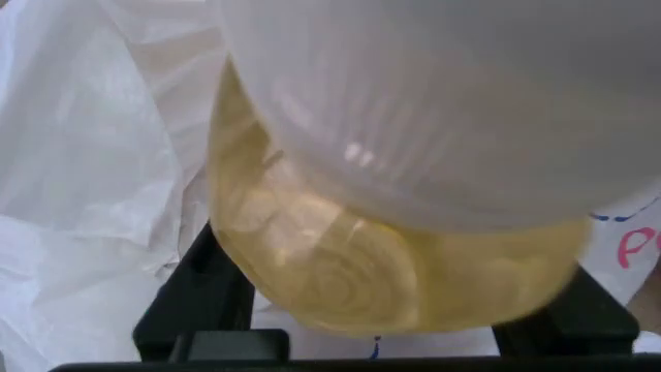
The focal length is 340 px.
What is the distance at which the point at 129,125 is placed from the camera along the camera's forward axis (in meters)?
0.144

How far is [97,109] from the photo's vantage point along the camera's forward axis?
0.476 feet

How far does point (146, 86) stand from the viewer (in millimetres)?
147

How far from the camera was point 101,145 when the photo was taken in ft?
0.471
